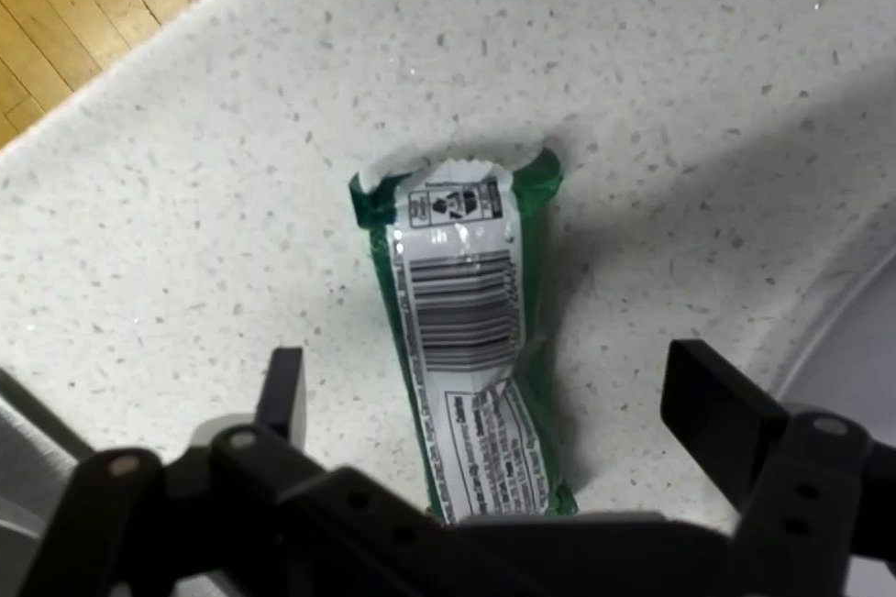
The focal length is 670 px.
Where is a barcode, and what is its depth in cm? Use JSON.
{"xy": [460, 285], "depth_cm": 16.6}
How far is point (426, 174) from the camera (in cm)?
16.2
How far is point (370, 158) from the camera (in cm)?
18.0
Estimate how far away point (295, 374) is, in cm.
14.1
